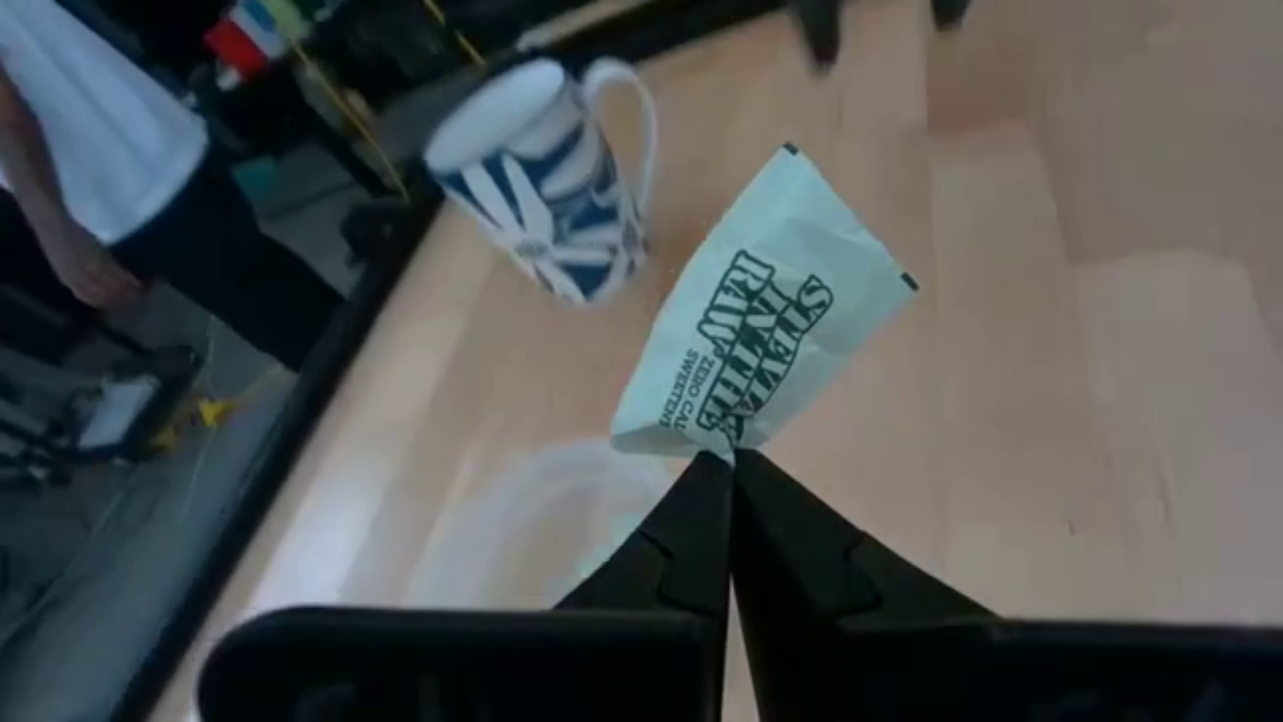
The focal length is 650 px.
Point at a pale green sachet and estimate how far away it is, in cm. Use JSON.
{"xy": [794, 283], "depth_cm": 10.5}
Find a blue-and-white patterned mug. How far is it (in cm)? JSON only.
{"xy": [518, 157], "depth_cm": 28.0}
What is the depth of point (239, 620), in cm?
33.9
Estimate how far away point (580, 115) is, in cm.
29.4
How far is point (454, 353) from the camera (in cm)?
40.0
